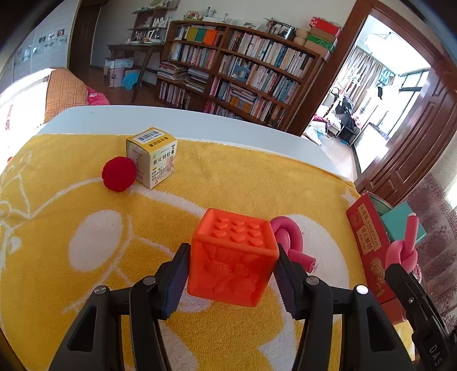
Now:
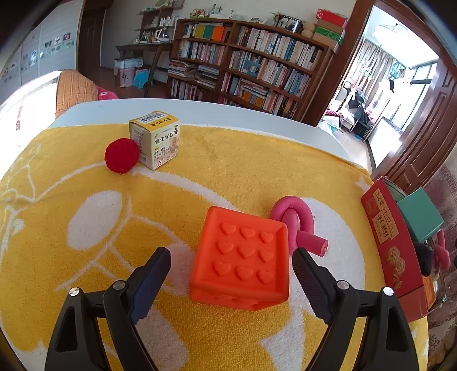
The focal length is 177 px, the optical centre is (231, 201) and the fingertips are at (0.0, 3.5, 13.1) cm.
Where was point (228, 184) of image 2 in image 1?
[223, 204]
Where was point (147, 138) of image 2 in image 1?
[146, 158]
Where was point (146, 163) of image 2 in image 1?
[143, 182]
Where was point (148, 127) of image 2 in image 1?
[147, 148]
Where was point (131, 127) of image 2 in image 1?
[128, 145]
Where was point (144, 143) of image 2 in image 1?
[142, 162]
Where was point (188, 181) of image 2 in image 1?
[185, 201]
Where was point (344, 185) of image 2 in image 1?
[331, 199]
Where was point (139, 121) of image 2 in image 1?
[136, 139]
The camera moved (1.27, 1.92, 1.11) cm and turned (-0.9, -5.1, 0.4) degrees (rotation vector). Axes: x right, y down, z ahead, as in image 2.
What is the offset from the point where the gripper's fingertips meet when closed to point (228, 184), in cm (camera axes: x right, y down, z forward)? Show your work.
Match in image 1: (223, 204)
Lens distortion: small
With the camera's turn undone = (223, 204) rotated by (0.9, 5.1, -0.4) degrees = (239, 201)
Disparity in y = 201 - 184 = 17 px
Pixels from centre = 201 - 201 = 0 px
Depth = (focal length * move down - pixels from centre * move ahead) / disparity = (177 * 1.92 - 0 * 1.11) / 17 = (339.84 - 0) / 17 = 339.84 / 17 = 20.0 cm
Right of the camera = (x - centre x) * depth / focal length = (228 - 231) * 20.0 / 177 = -0.3 cm
Down from the camera = (y - centre y) * depth / focal length = (184 - 201) * 20.0 / 177 = -1.9 cm
Offset = (right, down, depth) - fingertips = (-0.3, -1.9, 20.0) - (0.0, 3.5, 13.1) = (-0.3, -5.4, 6.9) cm
Between the fingers? no
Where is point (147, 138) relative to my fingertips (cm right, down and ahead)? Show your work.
Match in image 1: (146, 158)
Lens distortion: too large to triangulate
Depth by eye: about 15.9 cm
Right of the camera: about -8.6 cm
Down from the camera: about -6.5 cm
Offset = (right, down, depth) - fingertips = (-8.6, -6.5, 15.9) - (0.0, 3.5, 13.1) = (-8.6, -10.0, 2.8) cm
Between the fingers? no
